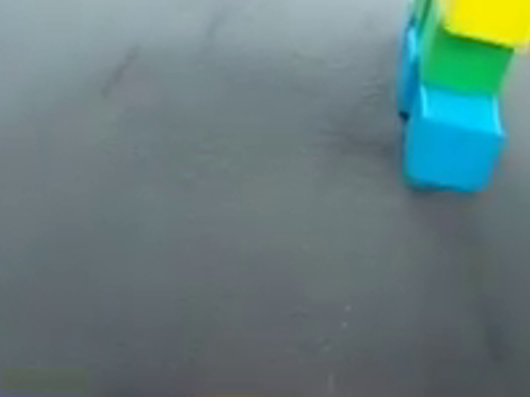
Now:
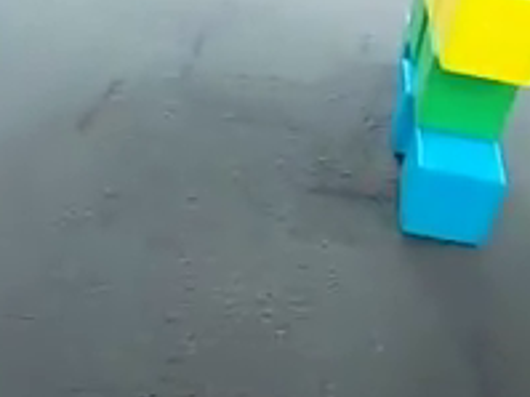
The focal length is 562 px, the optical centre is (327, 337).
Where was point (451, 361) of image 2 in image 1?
[455, 300]
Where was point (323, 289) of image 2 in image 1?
[335, 234]
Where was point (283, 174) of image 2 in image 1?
[295, 133]
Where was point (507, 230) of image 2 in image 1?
[505, 188]
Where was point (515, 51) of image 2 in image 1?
[512, 17]
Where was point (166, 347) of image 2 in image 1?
[187, 284]
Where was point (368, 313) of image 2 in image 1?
[377, 256]
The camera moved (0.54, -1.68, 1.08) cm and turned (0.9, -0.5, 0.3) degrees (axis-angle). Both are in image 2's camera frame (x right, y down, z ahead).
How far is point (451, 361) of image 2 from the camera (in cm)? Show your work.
Same point in image 1: (455, 300)
Lens distortion: small
Without the rotation = (455, 300) rotated by (-0.9, 0.5, -0.3) degrees = (460, 308)
Disparity in y = 308 - 361 = -53 px
Pixels from centre = 308 - 337 = -29 px
Depth = (focal length × move down - pixels from centre × move ahead) / disparity = (562 × (-1.68) - (-29) × 1.08) / (-53) = (-944.16 - (-31.32)) / (-53) = -912.84 / (-53) = 17.2 cm
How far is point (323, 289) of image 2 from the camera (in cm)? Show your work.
Same point in image 1: (335, 234)
Lens distortion: small
Without the rotation = (335, 234) rotated by (-0.9, 0.5, -0.3) degrees = (339, 243)
Disparity in y = 243 - 289 = -46 px
Pixels from centre = 243 - 337 = -94 px
Depth = (focal length × move down - pixels from centre × move ahead) / disparity = (562 × (-1.68) - (-94) × 1.08) / (-46) = (-944.16 - (-101.52)) / (-46) = -842.64 / (-46) = 18.3 cm
